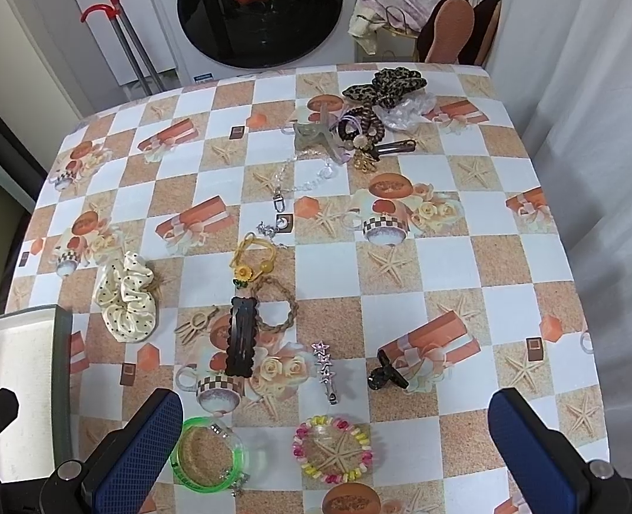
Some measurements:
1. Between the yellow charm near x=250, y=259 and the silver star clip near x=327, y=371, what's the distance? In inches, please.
5.9 inches.
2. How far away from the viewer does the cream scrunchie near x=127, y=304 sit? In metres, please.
0.369 metres.
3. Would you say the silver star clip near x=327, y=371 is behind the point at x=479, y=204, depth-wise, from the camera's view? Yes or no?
No.
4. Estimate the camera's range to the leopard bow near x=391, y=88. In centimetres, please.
45.3 centimetres.
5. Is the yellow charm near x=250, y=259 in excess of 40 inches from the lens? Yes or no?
No.
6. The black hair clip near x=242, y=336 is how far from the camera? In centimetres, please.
35.2 centimetres.
